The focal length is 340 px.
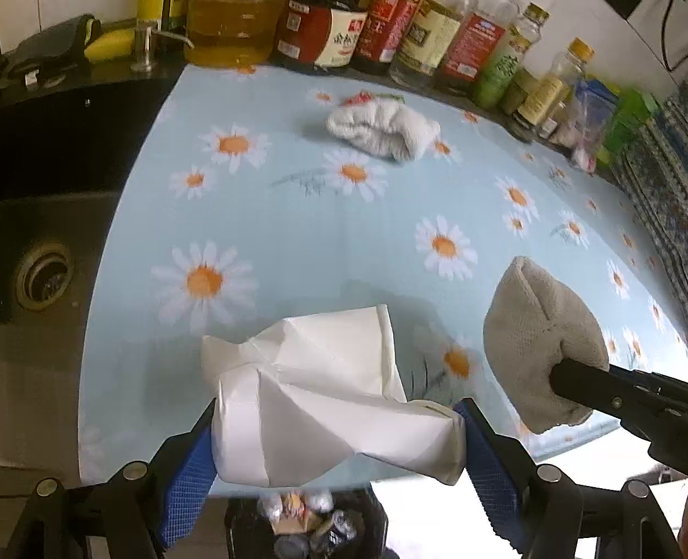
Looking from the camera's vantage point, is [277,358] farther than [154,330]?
No

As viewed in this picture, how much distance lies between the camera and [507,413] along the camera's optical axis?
211 millimetres

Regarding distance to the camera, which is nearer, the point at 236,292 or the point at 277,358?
the point at 277,358

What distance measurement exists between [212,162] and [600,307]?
16.61 inches

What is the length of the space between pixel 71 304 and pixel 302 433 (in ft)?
1.434

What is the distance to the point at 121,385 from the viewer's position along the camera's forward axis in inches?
6.02

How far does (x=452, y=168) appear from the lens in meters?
0.337

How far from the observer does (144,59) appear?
29.5 centimetres

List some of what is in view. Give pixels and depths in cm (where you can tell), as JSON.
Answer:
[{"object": "crumpled white paper carton", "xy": [333, 405], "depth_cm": 8.5}, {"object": "black-lined trash bin", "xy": [304, 542], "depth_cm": 45.5}, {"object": "black sink", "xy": [12, 221]}, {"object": "pale blue daisy-print cloth", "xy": [321, 234], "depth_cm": 24.2}]

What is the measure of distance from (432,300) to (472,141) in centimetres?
26.1

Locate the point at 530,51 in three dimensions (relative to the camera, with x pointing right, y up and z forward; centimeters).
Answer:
(28.7, 36.9, 39.0)

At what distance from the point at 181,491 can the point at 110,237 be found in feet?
0.633

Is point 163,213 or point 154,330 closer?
point 154,330

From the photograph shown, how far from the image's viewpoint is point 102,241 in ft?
1.277

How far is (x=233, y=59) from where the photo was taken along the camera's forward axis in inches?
13.01

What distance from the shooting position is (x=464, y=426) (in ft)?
0.305

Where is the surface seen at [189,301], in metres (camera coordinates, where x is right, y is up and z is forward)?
(-0.092, -0.012, 0.190)

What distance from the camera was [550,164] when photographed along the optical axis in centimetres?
45.0
